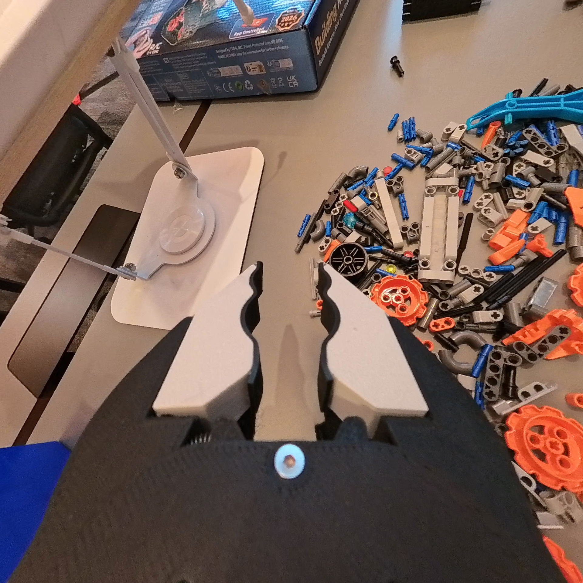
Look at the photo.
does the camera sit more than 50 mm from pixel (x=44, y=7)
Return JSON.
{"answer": true}
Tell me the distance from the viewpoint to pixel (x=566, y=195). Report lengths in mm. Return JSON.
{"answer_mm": 165}
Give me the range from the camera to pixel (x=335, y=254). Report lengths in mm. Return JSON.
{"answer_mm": 206}
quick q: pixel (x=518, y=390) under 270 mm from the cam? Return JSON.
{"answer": true}
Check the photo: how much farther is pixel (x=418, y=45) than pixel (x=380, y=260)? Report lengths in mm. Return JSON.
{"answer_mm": 57}
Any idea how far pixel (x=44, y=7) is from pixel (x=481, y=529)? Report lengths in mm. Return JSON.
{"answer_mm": 237}
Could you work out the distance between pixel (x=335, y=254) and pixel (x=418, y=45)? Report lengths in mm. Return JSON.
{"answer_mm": 257}
